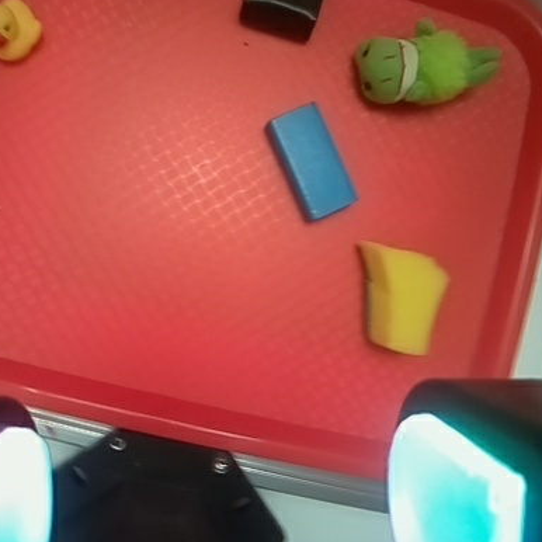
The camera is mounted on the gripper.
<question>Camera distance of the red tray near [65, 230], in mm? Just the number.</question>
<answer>267</answer>
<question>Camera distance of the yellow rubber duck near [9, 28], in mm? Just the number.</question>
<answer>245</answer>
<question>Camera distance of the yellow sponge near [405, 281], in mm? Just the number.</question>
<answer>242</answer>
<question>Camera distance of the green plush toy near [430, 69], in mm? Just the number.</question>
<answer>242</answer>
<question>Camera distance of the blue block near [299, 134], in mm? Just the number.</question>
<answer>256</answer>
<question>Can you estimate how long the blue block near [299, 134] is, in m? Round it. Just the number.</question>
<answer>0.06</answer>
